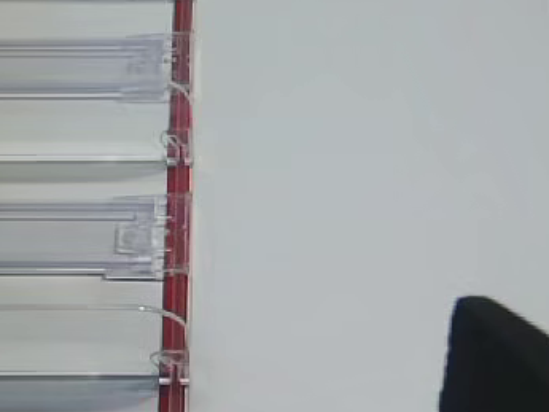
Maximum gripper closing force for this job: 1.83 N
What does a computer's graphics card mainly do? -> It produces the images that are shown on the screen.
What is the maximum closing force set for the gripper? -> 1.83 N
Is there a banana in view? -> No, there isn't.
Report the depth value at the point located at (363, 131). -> That's 369 millimetres.
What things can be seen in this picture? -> There are clear plastic strips or holders, a red vertical strip, a pale surface and a dark shape in the lower right corner.
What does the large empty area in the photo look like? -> It is a plain, smooth, pale grey or white surface.
